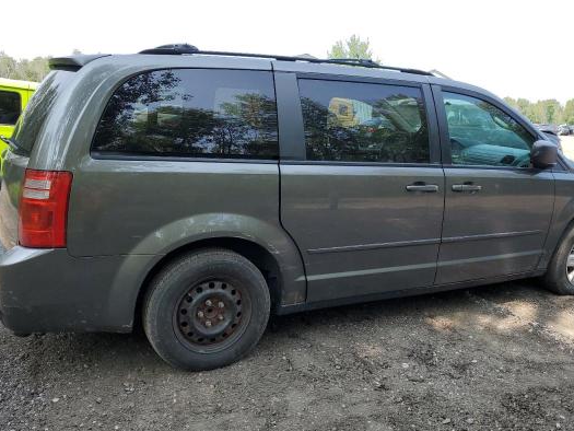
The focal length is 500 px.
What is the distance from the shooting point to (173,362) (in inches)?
115

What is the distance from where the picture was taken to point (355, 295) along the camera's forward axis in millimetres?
3408

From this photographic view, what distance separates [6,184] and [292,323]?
206 centimetres

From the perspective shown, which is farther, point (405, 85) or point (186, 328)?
point (405, 85)

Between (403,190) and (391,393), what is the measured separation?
1308 millimetres

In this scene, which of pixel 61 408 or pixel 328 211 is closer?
pixel 61 408

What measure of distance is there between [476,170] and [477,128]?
368 mm

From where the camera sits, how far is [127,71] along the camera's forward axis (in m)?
2.75

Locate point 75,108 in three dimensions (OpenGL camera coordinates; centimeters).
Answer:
(-108, 55, -265)

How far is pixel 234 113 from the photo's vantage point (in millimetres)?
2952

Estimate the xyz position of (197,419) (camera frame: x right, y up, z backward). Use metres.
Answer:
(-0.45, -1.03, -2.57)

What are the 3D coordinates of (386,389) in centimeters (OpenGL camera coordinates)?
(57, -99, -284)

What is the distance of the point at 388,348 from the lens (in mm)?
3332

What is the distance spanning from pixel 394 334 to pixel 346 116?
1559 mm

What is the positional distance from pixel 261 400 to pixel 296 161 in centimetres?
139

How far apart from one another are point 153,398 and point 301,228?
49.7 inches

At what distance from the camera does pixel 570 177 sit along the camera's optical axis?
409 centimetres

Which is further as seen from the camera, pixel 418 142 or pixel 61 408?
pixel 418 142

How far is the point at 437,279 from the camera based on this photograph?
12.1 feet

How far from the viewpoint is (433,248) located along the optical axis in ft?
11.7

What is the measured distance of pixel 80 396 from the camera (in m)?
2.76
